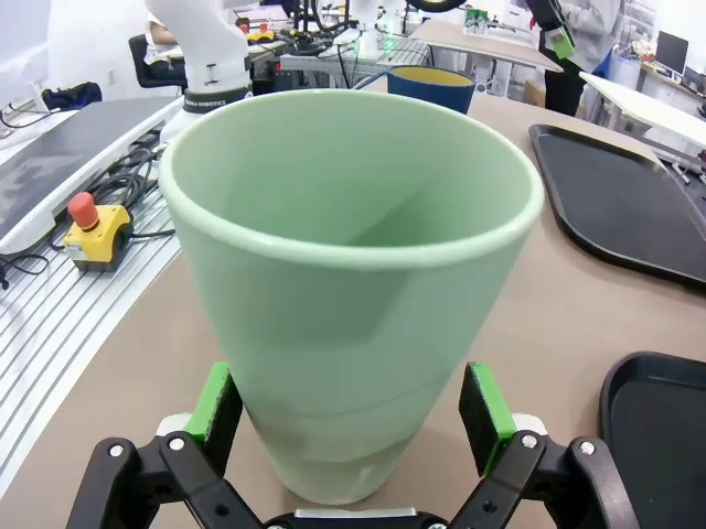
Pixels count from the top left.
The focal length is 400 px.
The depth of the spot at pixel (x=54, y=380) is 13.6 in.
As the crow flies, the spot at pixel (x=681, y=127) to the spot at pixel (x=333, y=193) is 55.0 in.
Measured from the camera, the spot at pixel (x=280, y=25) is 78.0 in away.
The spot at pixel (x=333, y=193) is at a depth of 4.7 in.
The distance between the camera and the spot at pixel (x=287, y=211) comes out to 4.6 in.
